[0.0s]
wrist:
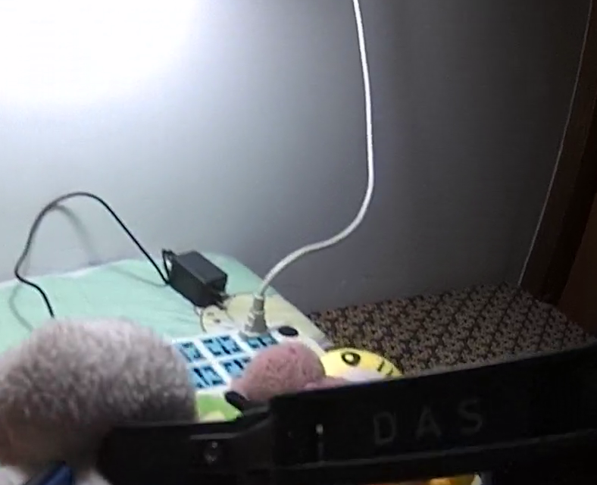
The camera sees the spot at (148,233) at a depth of 72.4 cm.
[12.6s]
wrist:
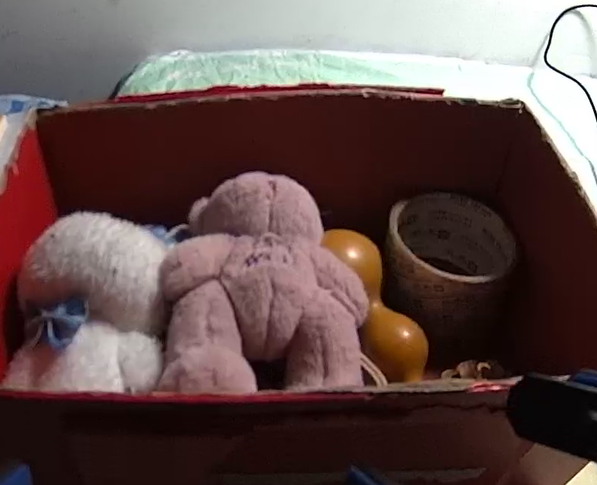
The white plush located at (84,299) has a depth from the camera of 23.2 cm.
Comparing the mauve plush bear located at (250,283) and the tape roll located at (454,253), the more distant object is the tape roll.
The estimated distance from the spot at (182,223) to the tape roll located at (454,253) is 18.6 cm.
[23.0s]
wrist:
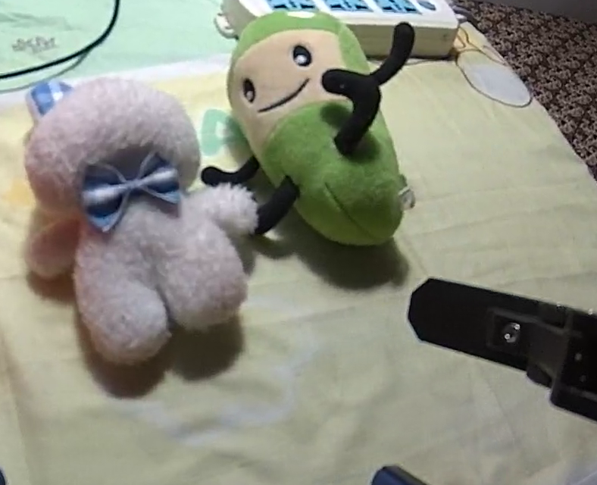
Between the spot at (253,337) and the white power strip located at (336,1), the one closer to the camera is the spot at (253,337).
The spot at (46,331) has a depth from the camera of 22.6 cm.
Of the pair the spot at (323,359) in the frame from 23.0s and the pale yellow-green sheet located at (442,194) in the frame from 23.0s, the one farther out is the pale yellow-green sheet located at (442,194) in the frame from 23.0s.
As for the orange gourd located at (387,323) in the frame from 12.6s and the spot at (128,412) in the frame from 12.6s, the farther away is the orange gourd located at (387,323) in the frame from 12.6s.
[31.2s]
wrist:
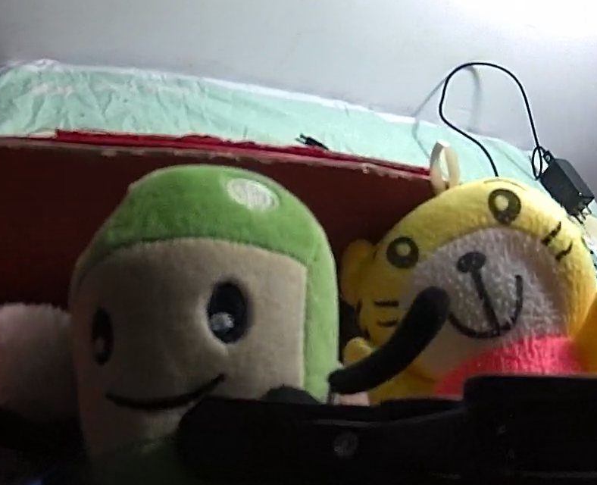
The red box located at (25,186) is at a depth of 20.6 cm.
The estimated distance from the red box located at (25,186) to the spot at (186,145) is 6.8 cm.
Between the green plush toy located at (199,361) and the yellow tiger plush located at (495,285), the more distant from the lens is the yellow tiger plush.
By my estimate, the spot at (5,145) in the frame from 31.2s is 19.2 cm from the camera.
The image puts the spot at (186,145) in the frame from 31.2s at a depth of 22.9 cm.
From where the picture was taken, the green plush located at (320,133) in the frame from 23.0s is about 25.1 cm away.
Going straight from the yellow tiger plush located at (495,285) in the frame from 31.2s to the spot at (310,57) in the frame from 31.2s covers 43.4 cm.
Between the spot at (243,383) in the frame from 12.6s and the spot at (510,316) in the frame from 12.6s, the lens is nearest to the spot at (243,383) in the frame from 12.6s.
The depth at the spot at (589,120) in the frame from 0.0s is 122.7 cm.
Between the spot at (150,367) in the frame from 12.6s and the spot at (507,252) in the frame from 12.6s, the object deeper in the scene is the spot at (507,252) in the frame from 12.6s.
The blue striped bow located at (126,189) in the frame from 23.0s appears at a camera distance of 21.6 cm.
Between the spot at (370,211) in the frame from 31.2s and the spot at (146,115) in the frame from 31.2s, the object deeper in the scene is the spot at (146,115) in the frame from 31.2s.
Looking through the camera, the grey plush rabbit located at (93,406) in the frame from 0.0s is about 14.0 cm away.
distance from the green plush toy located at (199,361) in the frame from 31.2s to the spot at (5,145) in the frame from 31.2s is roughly 13.0 cm
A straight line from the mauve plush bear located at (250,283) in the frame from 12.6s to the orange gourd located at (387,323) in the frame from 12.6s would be 9.6 cm long.
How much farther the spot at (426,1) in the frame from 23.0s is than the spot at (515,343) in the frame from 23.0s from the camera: 28.0 cm.
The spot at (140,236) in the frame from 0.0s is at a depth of 71.7 cm.
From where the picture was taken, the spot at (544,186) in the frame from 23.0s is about 35.3 cm away.
